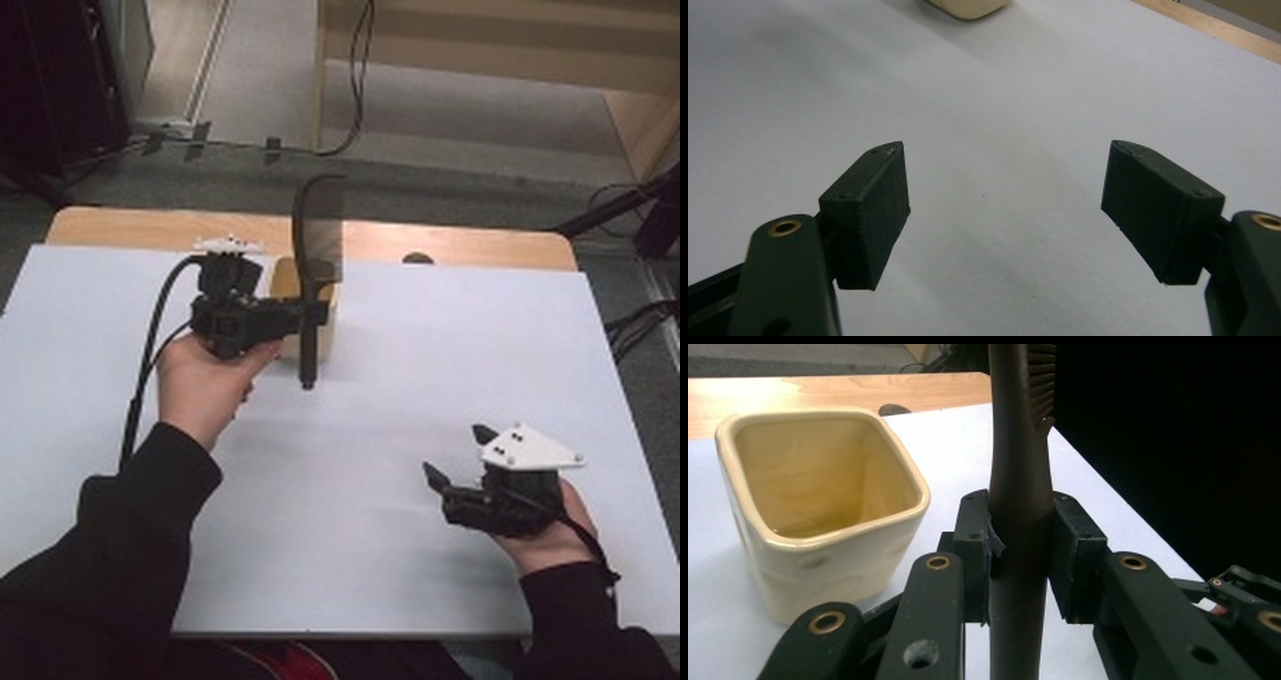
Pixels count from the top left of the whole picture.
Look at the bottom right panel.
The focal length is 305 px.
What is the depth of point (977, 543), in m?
0.077
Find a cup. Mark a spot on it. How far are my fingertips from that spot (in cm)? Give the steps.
Where the fingertips would meet: at (1011, 517), depth ≈ 11.2 cm
Cup: at (821, 513), depth ≈ 22.7 cm
Forward = object depth − fingertip depth = 22.7 − 11.2 = 11.5 cm
Right of the fingertips ≈ -13.2 cm
Down from the fingertips ≈ -0.2 cm
Total distance = √(forward² + right² + down²) = √(11.5² + (-13.2)² + (-0.2)²) = 17.5 cm
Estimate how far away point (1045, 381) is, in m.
0.084
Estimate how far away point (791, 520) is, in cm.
21.9
